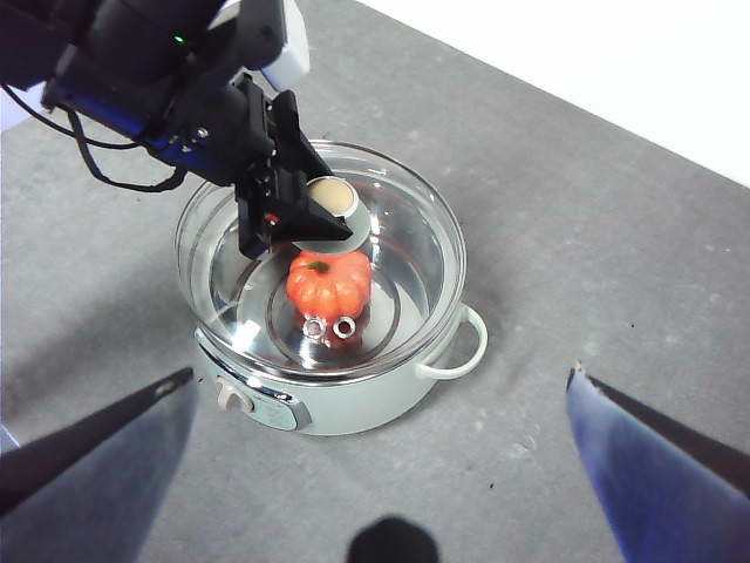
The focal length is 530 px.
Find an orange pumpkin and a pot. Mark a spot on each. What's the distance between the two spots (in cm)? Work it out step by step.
Orange pumpkin: pixel (326, 286), depth ≈ 46.5 cm
Pot: pixel (293, 378), depth ≈ 39.8 cm
Gap across the image ≈ 7.0 cm
Depth gap = 46.5 - 39.8 = 6.7 cm
Total distance = √(gap across the image² + depth gap²) = √(7.0² + 6.7²) = 9.7 cm
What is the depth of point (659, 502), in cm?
9.6
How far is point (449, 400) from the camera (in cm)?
52.7
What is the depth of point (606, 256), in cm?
62.6
